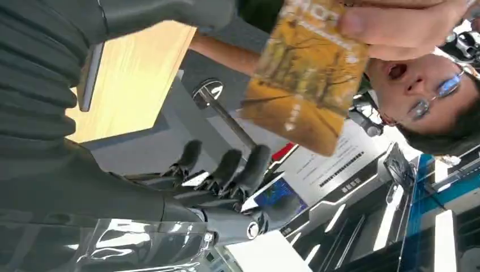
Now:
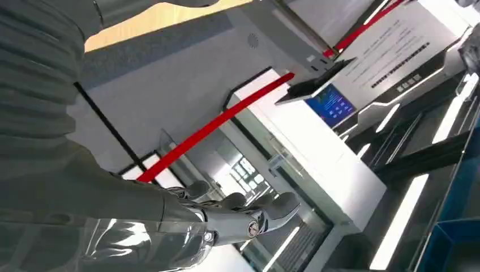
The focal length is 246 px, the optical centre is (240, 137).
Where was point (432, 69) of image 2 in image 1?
[369, 175]
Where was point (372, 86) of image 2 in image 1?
[321, 185]
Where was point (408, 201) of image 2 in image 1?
out of view
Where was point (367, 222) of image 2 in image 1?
out of view
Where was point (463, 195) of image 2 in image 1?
out of view
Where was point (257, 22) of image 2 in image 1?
[192, 129]
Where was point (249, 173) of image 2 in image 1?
out of view
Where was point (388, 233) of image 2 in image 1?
out of view
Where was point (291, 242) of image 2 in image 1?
out of view
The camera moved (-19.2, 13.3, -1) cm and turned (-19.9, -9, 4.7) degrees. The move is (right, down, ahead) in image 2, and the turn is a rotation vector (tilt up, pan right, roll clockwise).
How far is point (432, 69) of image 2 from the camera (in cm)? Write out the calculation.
Same point in image 1: (369, 175)
Lens distortion: small
Corrected for the turn = (369, 175) rotated by (19.9, 9, -4.7) degrees = (425, 74)
Shift in x = 425 - 432 = -7 px, too small to triangulate
Estimated depth: about 561.6 cm
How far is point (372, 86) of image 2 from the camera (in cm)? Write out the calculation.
Same point in image 1: (321, 185)
Lens distortion: small
Corrected for the turn = (321, 185) rotated by (19.9, 9, -4.7) degrees = (367, 90)
Shift in x = 367 - 372 = -5 px, too small to triangulate
Estimated depth: about 654.8 cm
